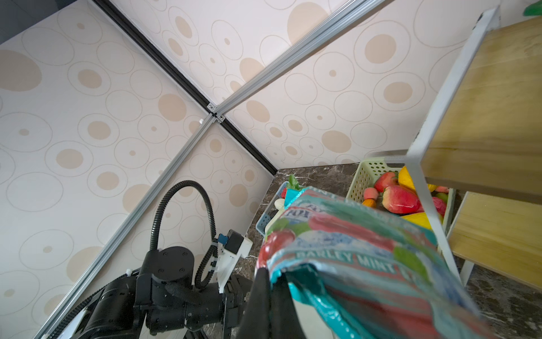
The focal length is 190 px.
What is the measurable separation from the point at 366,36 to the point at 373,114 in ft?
0.658

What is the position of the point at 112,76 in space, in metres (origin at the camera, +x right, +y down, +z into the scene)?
(-0.547, -0.296, 0.652)

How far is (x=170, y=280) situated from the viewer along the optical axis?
24.9 centimetres

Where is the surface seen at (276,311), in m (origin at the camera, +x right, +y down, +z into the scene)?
(0.002, 0.044, 0.062)

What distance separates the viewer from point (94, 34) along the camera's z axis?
0.628 meters

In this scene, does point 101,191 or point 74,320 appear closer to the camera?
point 74,320

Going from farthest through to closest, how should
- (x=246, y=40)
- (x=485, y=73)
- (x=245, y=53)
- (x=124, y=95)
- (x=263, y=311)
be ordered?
(x=124, y=95)
(x=245, y=53)
(x=246, y=40)
(x=485, y=73)
(x=263, y=311)

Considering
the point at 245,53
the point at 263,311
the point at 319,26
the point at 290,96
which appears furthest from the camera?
the point at 290,96

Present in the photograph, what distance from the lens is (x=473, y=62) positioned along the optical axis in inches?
8.20

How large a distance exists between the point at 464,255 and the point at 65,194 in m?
0.937

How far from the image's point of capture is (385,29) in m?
0.365

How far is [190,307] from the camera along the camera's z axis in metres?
0.301

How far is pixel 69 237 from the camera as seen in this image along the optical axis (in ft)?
1.883

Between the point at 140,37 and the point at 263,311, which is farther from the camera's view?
the point at 140,37

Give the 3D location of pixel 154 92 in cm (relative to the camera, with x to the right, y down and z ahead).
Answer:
(-44.9, -27.2, 72.8)

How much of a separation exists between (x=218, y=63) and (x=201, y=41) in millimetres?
71

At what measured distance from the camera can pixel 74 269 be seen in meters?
0.579

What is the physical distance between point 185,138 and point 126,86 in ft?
0.825

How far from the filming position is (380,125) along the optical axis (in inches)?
21.32

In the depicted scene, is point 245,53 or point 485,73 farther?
point 245,53

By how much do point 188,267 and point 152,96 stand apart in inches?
26.94

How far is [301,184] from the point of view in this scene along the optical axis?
820 millimetres

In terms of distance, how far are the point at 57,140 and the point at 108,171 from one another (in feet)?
0.485
